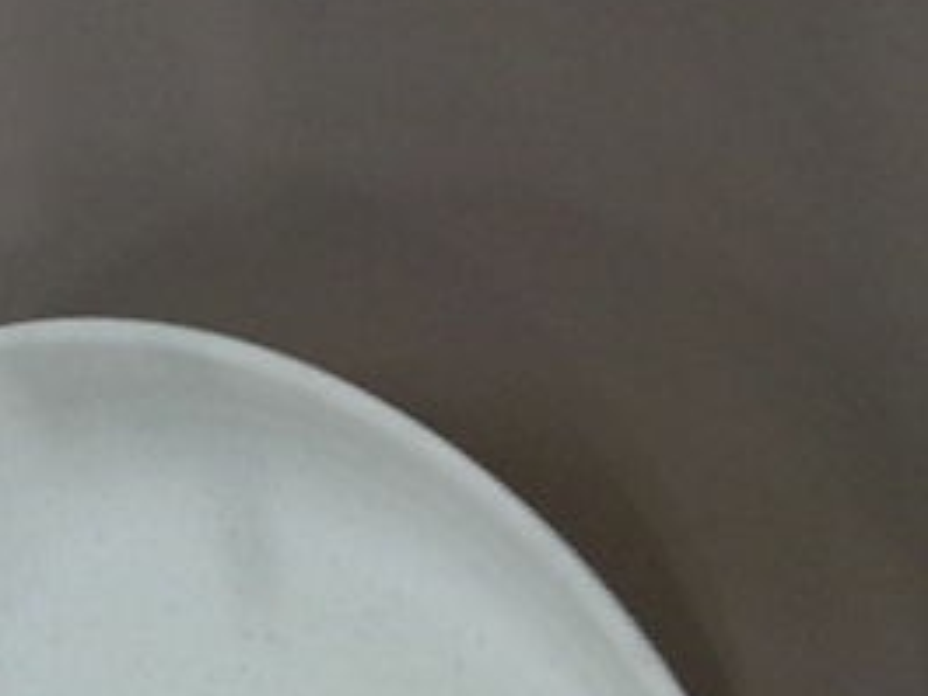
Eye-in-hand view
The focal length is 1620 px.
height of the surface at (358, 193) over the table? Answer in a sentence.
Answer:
It's 0.0 centimetres up.
